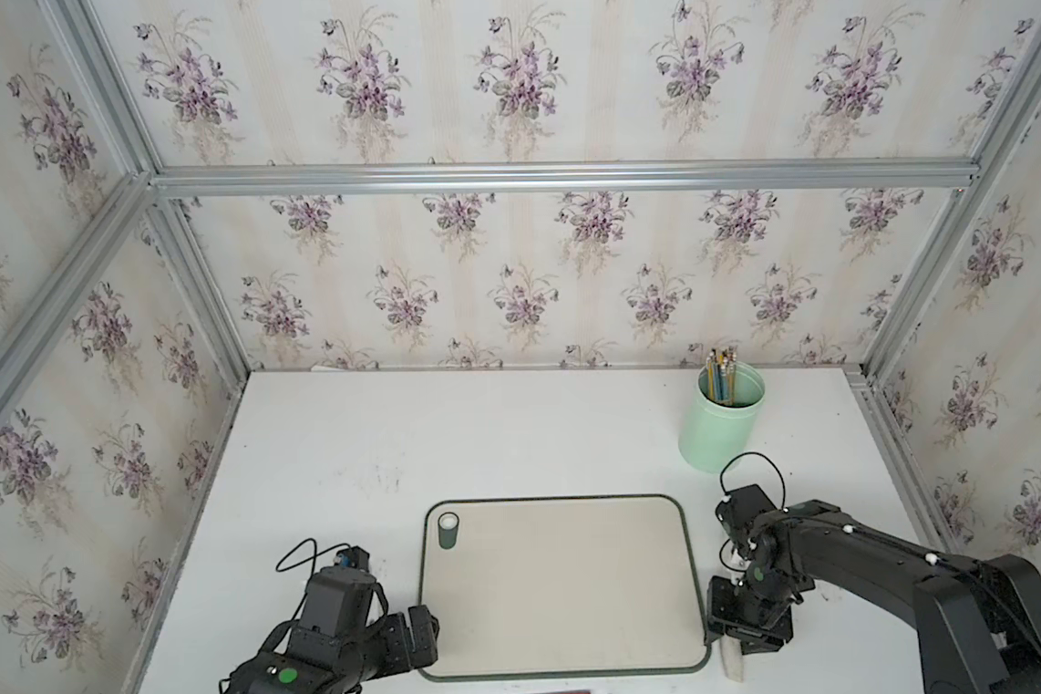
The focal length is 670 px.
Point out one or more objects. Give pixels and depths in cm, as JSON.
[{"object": "mint green pencil cup", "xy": [722, 416], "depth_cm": 98.8}, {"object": "beige green-rimmed cutting board", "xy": [551, 586], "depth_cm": 94.5}, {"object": "coloured pencils bundle", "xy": [720, 366], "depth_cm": 99.5}]
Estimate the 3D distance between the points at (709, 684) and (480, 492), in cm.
43.8
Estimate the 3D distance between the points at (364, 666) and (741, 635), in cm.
44.7
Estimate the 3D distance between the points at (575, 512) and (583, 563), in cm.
8.9
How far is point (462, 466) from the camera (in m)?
1.102
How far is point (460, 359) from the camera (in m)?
1.253
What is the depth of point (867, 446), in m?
1.129
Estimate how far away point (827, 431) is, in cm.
115.5
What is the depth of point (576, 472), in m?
1.107
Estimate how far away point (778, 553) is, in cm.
69.1
